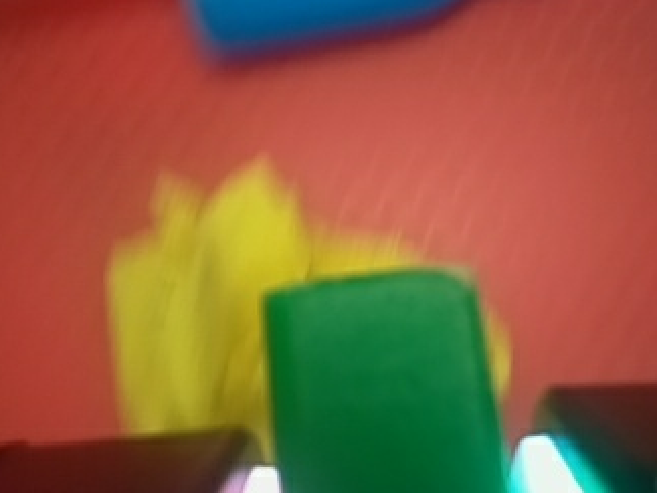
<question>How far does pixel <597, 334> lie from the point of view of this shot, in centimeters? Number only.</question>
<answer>19.0</answer>
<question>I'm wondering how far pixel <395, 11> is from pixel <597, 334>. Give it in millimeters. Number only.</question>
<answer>112</answer>
